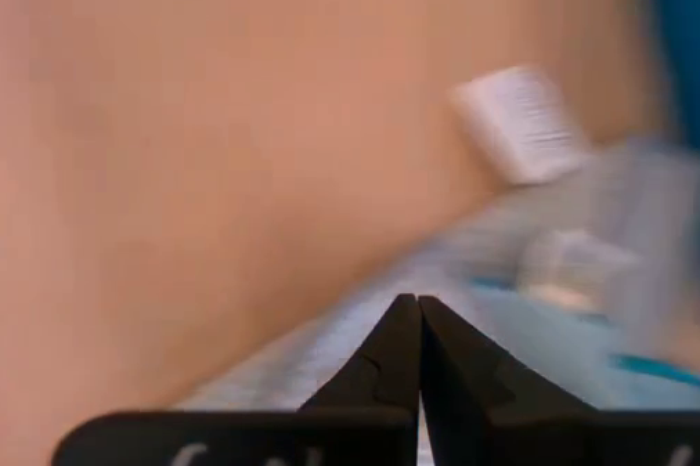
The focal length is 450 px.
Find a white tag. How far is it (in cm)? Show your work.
Location: (511, 105)
Endpoints: (493, 73), (552, 179)
Size in the image = √((552 − 493)² + (179 − 73)²) = 121 px
True size ≈ 5.0 cm
Distance from the camera = focal length × true size / size in the image = 450 × 5.0 / 121 = 18.6 cm
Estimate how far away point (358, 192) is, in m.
0.178
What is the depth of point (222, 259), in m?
0.169
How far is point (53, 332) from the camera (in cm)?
15.9
